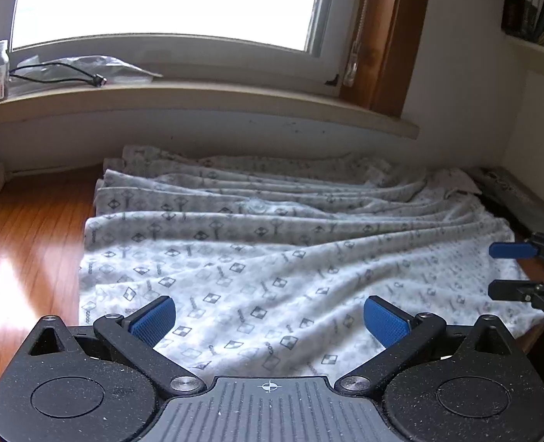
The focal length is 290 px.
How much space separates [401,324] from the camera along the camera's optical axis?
0.105 metres

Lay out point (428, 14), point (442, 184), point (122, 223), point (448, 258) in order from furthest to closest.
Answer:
1. point (442, 184)
2. point (428, 14)
3. point (448, 258)
4. point (122, 223)

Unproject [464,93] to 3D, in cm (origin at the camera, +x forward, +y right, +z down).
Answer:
(52.8, 45.4, -30.3)

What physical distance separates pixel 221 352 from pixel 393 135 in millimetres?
508

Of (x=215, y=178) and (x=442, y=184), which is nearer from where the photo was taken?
(x=215, y=178)

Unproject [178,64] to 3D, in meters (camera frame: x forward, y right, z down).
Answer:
(0.411, -0.152, -0.258)

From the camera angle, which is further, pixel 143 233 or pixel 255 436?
pixel 143 233

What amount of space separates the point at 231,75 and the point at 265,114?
14.1 cm

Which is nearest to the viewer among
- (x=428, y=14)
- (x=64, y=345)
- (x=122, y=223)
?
(x=64, y=345)

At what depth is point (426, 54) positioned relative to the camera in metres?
0.437

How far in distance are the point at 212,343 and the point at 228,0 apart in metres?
0.514

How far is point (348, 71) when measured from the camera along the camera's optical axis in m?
0.487

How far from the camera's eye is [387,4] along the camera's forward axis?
38.0cm

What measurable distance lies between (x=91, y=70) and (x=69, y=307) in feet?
1.055

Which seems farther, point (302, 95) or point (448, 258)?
point (302, 95)

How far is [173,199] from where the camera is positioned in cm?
26.6

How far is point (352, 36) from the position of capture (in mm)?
468

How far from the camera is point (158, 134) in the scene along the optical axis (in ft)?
1.202

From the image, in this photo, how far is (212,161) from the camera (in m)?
0.363

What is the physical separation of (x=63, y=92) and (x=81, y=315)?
0.899 ft

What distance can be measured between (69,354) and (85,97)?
0.333 metres

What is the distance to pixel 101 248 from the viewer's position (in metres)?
0.217

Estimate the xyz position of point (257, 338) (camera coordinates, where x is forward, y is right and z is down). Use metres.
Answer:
(0.183, -0.009, 0.078)
